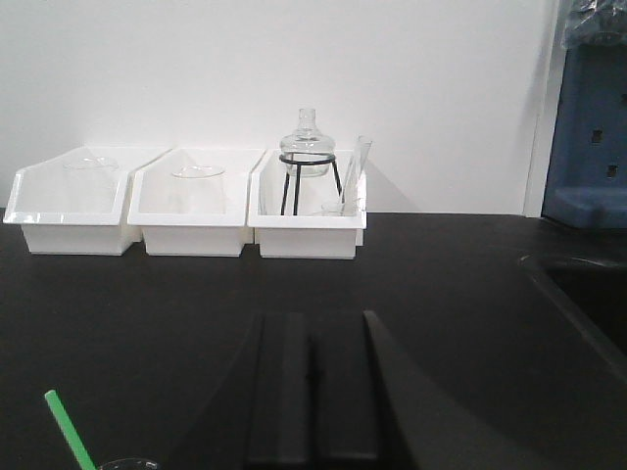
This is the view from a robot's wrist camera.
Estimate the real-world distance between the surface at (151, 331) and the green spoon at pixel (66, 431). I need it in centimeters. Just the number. 14
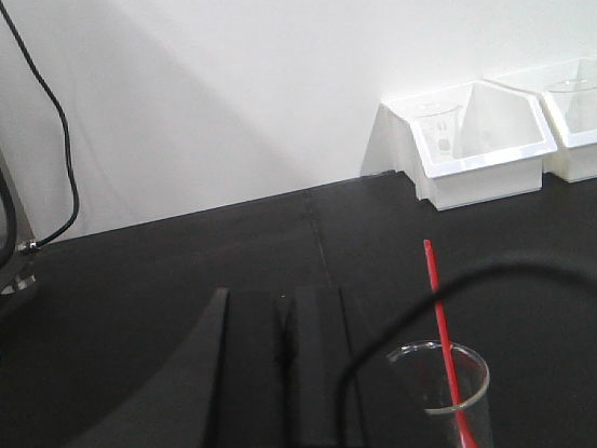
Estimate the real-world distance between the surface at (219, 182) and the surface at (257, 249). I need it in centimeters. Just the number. 22
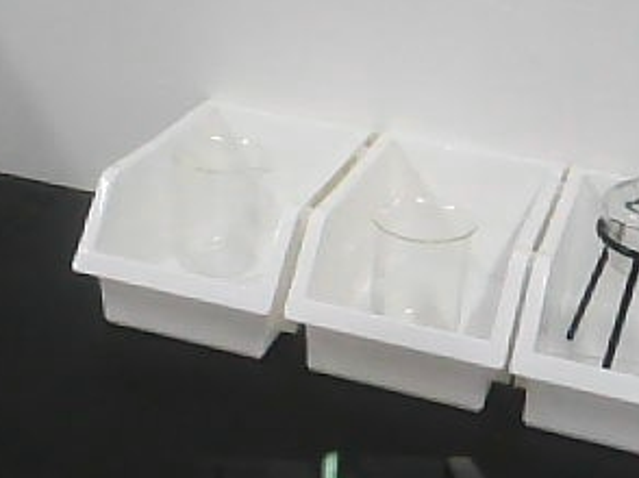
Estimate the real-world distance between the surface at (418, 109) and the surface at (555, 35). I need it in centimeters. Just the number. 13
